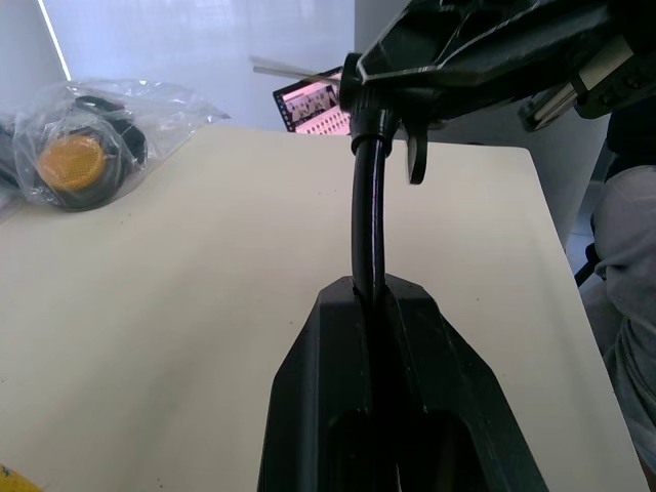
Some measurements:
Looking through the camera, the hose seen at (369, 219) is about 0.089m away.
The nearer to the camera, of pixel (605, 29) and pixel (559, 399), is pixel (605, 29).
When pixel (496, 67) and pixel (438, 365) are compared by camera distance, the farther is pixel (496, 67).
